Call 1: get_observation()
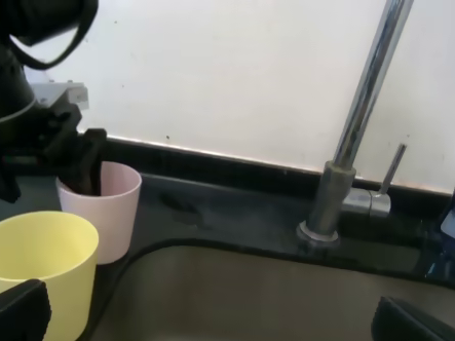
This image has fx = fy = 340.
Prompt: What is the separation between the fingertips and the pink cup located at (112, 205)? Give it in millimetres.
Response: 218 millimetres

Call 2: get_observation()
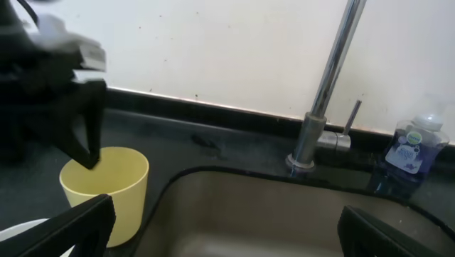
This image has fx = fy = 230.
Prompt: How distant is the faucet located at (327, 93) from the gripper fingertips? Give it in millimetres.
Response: 332 millimetres

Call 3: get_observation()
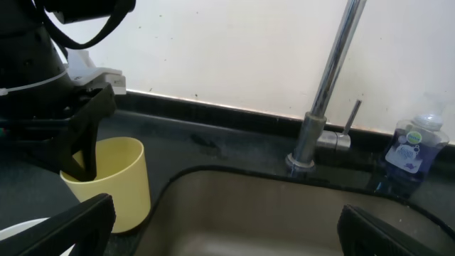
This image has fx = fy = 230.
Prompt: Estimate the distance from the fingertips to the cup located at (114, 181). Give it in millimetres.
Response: 149 millimetres

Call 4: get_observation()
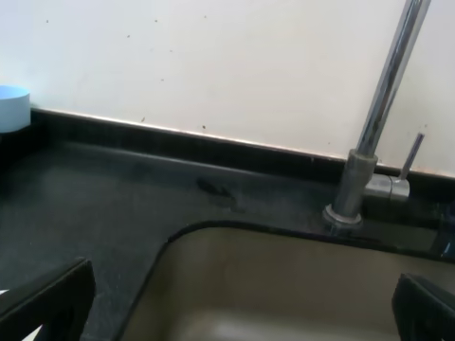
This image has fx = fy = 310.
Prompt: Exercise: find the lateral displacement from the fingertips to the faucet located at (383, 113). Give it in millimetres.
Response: 159 millimetres to the right

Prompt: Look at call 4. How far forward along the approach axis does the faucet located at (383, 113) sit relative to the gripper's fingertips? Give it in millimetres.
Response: 290 millimetres

